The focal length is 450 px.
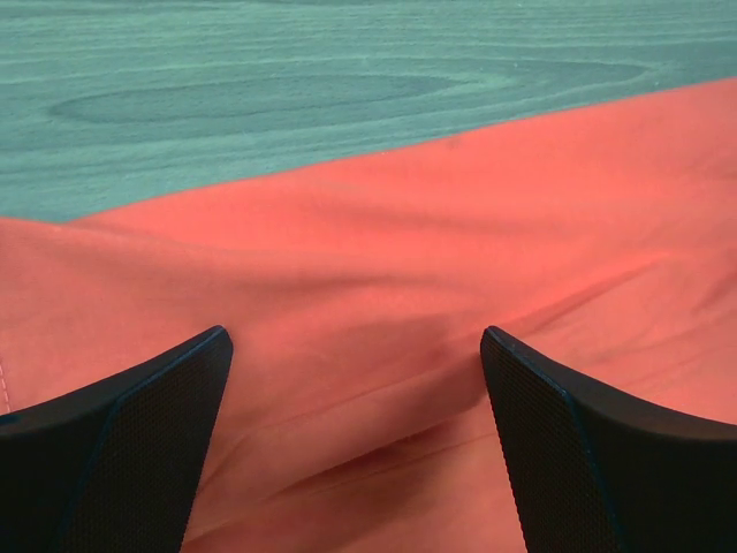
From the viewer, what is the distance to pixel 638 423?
0.071 metres

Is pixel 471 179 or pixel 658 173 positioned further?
pixel 658 173

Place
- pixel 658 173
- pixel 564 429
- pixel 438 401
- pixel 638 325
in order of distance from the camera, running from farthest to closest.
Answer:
pixel 658 173
pixel 638 325
pixel 438 401
pixel 564 429

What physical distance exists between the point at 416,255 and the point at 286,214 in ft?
0.166

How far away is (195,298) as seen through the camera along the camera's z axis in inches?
6.00

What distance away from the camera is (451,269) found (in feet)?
0.569

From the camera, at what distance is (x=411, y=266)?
170 mm

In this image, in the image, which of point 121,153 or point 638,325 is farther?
point 638,325

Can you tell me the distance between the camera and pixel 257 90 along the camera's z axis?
0.174m

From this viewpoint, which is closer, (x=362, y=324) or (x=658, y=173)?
(x=362, y=324)

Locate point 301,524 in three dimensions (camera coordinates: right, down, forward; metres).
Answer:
(-0.024, 0.082, 0.151)

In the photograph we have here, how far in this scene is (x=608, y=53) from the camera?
22.0cm

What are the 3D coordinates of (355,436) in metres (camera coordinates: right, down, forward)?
(-0.006, 0.053, 0.156)

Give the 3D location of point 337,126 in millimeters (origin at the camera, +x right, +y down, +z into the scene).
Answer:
(-13, -62, 179)

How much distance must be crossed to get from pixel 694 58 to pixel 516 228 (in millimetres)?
155

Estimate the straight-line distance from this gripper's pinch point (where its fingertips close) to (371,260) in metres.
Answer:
0.032

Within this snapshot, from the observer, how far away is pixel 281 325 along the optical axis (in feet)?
0.516

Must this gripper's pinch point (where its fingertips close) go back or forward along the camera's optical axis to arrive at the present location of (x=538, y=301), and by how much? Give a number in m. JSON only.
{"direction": "forward", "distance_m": 0.033}

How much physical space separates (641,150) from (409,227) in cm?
12.5

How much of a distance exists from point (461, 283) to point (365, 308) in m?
0.039

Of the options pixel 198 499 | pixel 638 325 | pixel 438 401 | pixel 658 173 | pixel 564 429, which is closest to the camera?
pixel 564 429

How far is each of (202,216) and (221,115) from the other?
0.133ft

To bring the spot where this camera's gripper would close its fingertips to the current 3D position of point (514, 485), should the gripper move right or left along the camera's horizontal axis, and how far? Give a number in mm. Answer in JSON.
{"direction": "right", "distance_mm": 44}

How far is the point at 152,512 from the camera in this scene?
0.099m

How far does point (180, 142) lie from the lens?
0.536ft

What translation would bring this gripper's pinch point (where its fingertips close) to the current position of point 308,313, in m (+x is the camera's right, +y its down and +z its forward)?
(-0.016, -0.007, 0.010)

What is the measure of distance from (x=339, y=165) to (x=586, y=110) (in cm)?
12.2
